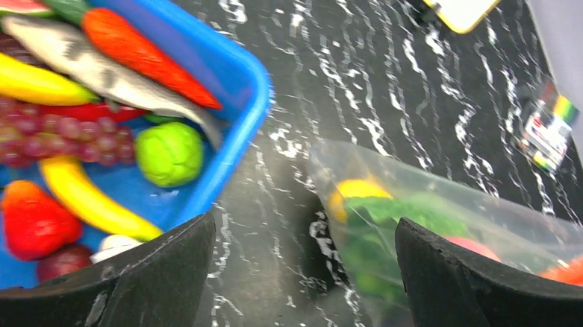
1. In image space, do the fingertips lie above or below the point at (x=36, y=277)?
above
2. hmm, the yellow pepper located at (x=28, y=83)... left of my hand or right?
left
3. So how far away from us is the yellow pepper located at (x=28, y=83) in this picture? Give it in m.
0.282 m
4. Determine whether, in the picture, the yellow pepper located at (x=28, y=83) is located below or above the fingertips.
above
